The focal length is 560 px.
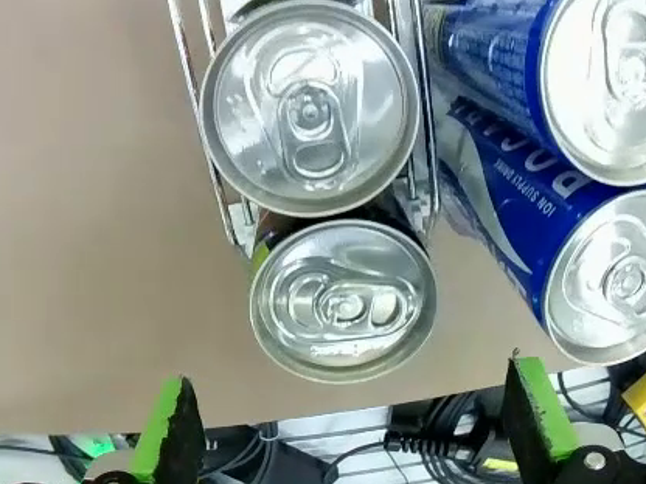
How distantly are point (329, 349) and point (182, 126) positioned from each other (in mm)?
145

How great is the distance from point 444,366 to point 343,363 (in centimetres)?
17.5

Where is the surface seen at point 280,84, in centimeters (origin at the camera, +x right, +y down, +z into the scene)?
(-1.0, -3.7, 12.9)

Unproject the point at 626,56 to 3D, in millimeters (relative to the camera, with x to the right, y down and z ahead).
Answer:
(70, -42, 111)

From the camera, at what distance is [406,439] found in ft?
1.603

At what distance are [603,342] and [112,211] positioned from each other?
8.99 inches

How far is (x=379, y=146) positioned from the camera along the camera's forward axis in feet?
0.443

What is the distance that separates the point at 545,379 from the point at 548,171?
0.194 feet

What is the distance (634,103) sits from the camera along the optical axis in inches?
4.52

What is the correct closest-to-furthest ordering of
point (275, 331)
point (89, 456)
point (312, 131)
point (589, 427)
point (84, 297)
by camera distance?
point (589, 427)
point (312, 131)
point (275, 331)
point (84, 297)
point (89, 456)

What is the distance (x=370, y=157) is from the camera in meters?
0.136

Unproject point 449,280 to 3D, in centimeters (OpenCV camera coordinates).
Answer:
(6.8, 2.1, 29.7)

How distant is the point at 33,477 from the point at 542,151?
0.555m

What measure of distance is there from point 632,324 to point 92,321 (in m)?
0.268

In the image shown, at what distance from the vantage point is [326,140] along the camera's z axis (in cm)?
13.4

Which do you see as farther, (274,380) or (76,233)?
(274,380)

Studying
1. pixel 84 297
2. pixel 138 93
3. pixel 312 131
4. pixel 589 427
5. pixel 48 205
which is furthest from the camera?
pixel 84 297

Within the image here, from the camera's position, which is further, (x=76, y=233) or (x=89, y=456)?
(x=89, y=456)

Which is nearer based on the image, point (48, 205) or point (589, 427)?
point (589, 427)

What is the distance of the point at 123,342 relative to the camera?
0.303m

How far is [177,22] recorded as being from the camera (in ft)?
0.767

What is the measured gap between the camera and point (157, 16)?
232 mm

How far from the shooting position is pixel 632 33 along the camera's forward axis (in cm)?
10.9
